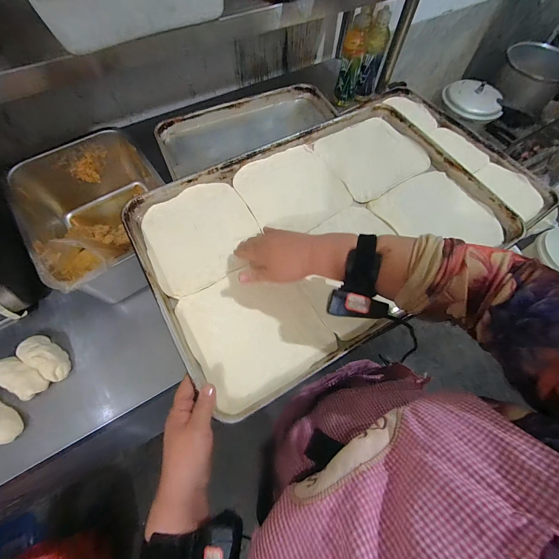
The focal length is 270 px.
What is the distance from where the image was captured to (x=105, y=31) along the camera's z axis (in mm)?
461

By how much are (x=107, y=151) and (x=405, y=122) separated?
2.237 feet

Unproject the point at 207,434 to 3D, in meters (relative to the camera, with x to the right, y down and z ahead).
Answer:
(-0.083, 0.176, 0.306)

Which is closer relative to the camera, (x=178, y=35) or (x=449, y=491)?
(x=449, y=491)

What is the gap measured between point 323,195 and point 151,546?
1.749ft

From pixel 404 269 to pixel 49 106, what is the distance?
0.976m

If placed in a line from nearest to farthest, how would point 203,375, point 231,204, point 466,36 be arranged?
point 203,375
point 231,204
point 466,36

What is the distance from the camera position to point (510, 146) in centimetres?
140.9

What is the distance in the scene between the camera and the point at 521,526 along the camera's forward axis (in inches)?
6.19

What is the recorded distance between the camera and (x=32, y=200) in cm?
58.6

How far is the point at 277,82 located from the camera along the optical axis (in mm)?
1005

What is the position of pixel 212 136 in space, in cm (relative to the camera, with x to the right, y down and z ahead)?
(-15.3, -32.5, 60.7)

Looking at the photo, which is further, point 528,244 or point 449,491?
point 528,244

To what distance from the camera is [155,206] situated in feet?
1.594

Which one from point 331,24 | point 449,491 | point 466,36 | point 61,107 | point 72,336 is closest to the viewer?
point 449,491

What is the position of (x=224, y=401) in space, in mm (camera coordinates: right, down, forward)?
(-73, 162, 357)

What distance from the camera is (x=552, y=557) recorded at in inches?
5.57

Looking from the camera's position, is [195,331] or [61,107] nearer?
[195,331]

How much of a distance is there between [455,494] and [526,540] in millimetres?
36

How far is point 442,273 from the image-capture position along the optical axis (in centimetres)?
27.1

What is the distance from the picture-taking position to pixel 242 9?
566mm

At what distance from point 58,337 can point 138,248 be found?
31.9 centimetres
